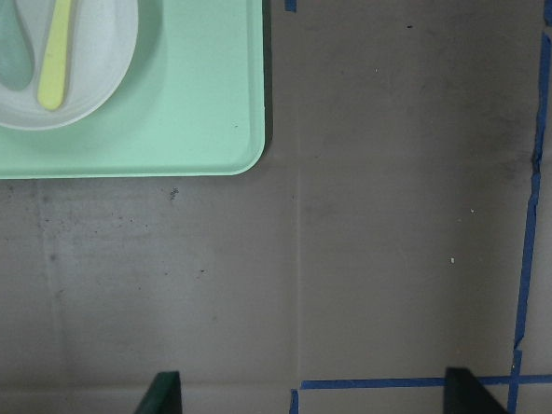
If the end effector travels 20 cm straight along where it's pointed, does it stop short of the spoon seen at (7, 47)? Yes
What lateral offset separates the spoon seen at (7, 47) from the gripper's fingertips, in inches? Taken left-right from the claw, the spoon seen at (7, 47) is located 10.2 in left.
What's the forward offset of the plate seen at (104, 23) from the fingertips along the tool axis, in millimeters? Moving straight along its axis, the tool tip reaches the level of the plate seen at (104, 23) after 247 mm.
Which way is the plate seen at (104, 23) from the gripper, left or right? In this image, the plate seen at (104, 23) sits on the gripper's left.
